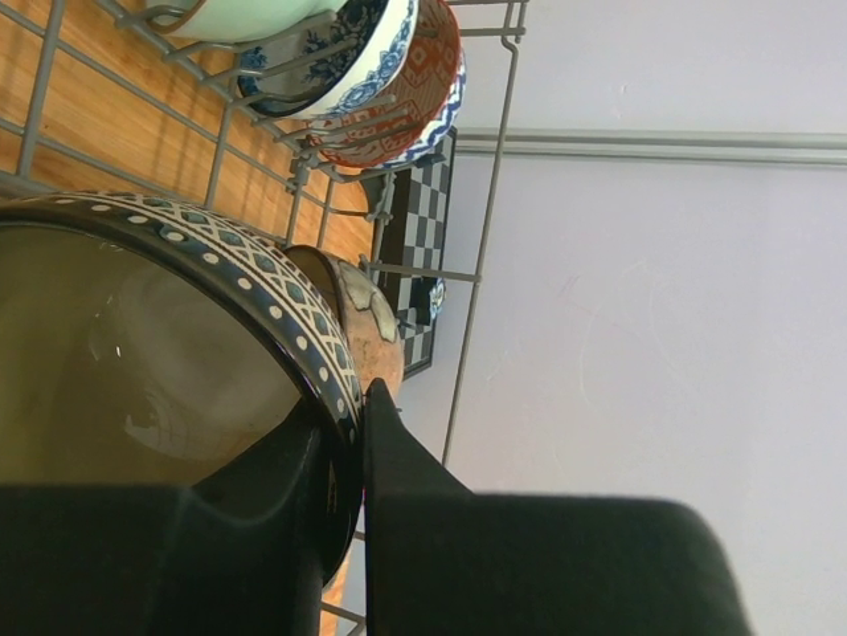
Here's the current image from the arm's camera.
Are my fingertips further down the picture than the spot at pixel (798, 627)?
No.
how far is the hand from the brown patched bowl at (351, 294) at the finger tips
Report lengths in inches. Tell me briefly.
Something like 5.6in.
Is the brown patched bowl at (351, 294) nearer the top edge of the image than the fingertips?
Yes.
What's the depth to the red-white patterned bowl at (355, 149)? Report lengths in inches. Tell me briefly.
16.5in from the camera.
